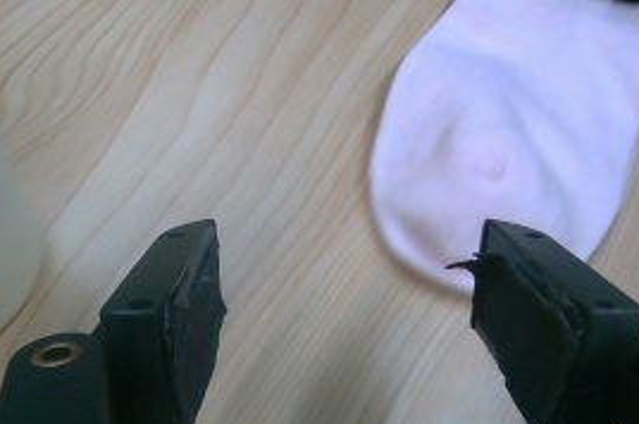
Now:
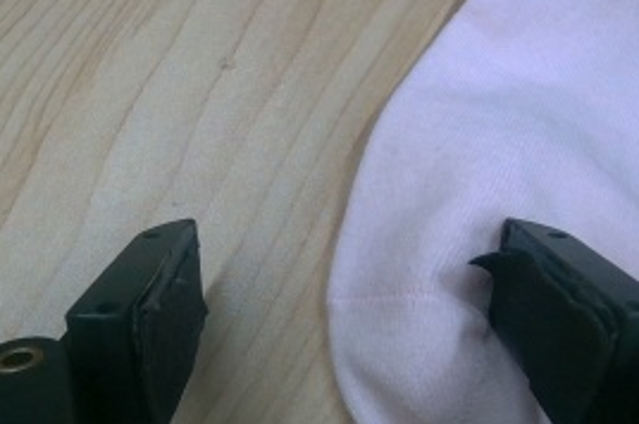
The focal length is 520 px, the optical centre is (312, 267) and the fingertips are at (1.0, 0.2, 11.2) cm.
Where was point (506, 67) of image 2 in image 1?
[484, 45]
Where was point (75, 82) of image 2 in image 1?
[177, 28]
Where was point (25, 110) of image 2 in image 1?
[142, 42]
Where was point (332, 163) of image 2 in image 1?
[361, 97]
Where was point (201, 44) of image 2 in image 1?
[268, 14]
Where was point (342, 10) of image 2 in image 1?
[367, 3]
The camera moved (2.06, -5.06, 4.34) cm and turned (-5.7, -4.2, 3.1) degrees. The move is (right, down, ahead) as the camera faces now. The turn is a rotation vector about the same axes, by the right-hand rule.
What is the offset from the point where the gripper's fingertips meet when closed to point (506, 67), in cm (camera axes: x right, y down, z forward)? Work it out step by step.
Match in image 1: (484, 45)
Lens distortion: small
With the camera's turn undone = (484, 45) rotated by (5.7, 4.2, -3.1) degrees = (523, -37)
Shift in y = -37 - 67 = -104 px
Pixels from centre = -37 - 267 = -304 px
Depth = (focal length * move down - pixels from centre * move ahead) / shift = (520 * (-5.06) - (-304) * 4.34) / (-104) = (-2631.2 - (-1319.36)) / (-104) = -1311.84 / (-104) = 12.6 cm
Right of the camera = (x - centre x) * depth / focal length = (506 - 312) * 12.6 / 520 = 4.7 cm
Down from the camera = (y - centre y) * depth / focal length = (67 - 267) * 12.6 / 520 = -4.8 cm
Offset = (right, down, depth) - fingertips = (4.7, -4.8, 12.6) - (1.0, 0.2, 11.2) = (3.7, -5.0, 1.4) cm
Between the fingers? no
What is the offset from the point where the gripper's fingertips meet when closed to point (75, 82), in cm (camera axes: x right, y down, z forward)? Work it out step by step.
Match in image 1: (177, 28)
Lens distortion: small
With the camera's turn undone = (177, 28) rotated by (5.7, 4.2, -3.1) degrees = (197, -26)
Shift in x = 197 - 75 = 122 px
Pixels from centre = 197 - 312 = -115 px
Depth = (focal length * move right - pixels from centre * move ahead) / shift = (520 * 2.06 - (-115) * 4.34) / 122 = (1071.2 - (-499.1)) / 122 = 1570.3 / 122 = 12.9 cm
Right of the camera = (x - centre x) * depth / focal length = (75 - 312) * 12.9 / 520 = -5.9 cm
Down from the camera = (y - centre y) * depth / focal length = (82 - 267) * 12.9 / 520 = -4.6 cm
Offset = (right, down, depth) - fingertips = (-5.9, -4.6, 12.9) - (1.0, 0.2, 11.2) = (-6.9, -4.8, 1.7) cm
Between the fingers? no
